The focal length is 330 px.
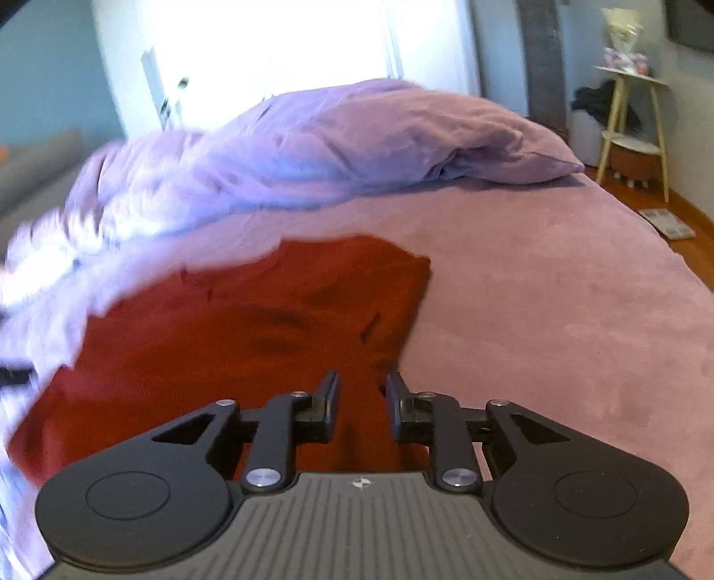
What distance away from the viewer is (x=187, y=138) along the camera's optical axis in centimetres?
97.2

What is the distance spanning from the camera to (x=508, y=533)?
4.1 cm

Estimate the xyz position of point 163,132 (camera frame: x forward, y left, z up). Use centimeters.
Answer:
(95.2, 72.8, 63.0)

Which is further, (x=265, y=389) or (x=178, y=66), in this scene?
(x=178, y=66)

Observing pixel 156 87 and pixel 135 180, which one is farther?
pixel 156 87

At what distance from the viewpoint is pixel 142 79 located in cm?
154.8

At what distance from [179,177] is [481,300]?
0.67m

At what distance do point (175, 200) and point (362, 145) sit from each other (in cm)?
41.9

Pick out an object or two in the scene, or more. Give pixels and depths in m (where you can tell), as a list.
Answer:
- white wardrobe [268,58]: 1.556 m
- wooden side shelf [634,116]

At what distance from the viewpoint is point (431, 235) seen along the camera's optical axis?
368mm

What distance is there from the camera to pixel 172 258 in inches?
20.48

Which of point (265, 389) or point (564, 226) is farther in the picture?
point (564, 226)

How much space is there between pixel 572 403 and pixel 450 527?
17.9 centimetres

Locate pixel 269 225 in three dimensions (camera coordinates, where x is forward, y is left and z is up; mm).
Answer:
(511, 149, 125)

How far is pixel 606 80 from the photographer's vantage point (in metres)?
1.22

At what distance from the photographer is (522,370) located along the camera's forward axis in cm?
20.8

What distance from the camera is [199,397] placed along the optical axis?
21.7 centimetres

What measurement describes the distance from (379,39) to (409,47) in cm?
18.1
